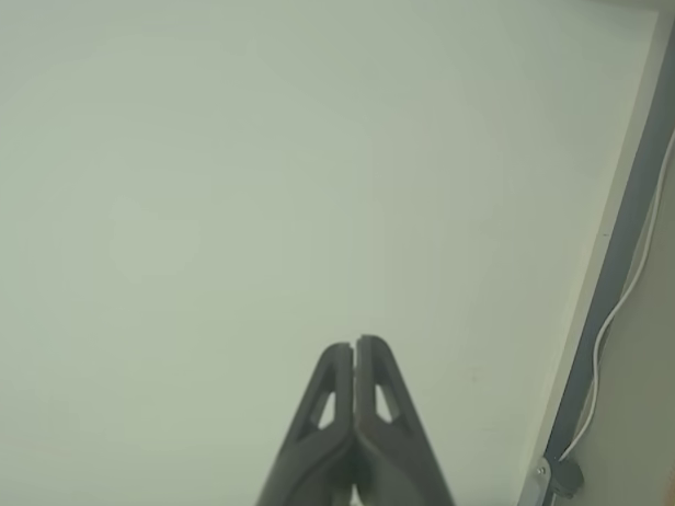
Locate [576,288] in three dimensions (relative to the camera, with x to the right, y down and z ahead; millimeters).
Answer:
(373, 55, 840)

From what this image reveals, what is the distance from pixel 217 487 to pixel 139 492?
0.135 meters

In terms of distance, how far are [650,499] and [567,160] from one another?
50.6 cm

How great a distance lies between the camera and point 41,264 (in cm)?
72.9

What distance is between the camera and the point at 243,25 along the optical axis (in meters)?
0.632

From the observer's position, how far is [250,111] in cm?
67.3

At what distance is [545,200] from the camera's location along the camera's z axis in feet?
2.523

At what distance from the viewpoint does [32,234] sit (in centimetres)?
71.0

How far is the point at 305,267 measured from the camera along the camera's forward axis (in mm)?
772

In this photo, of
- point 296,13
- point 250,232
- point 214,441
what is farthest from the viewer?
point 214,441

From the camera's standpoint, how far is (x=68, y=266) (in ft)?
2.408

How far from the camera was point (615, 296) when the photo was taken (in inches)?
32.83

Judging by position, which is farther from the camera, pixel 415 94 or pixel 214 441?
pixel 214 441

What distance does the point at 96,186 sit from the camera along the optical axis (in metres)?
0.692

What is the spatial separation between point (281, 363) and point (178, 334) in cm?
16.1

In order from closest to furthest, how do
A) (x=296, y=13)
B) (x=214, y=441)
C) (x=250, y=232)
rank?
(x=296, y=13), (x=250, y=232), (x=214, y=441)

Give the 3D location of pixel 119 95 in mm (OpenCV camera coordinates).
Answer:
(-254, -181, 649)

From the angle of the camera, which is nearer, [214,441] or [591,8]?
[591,8]

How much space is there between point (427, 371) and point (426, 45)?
1.617 feet

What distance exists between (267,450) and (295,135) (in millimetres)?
542

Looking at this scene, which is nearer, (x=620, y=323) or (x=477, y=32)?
(x=477, y=32)

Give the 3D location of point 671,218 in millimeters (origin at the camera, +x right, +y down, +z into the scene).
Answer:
(453, -48, 730)

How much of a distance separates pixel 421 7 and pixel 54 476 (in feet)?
2.996
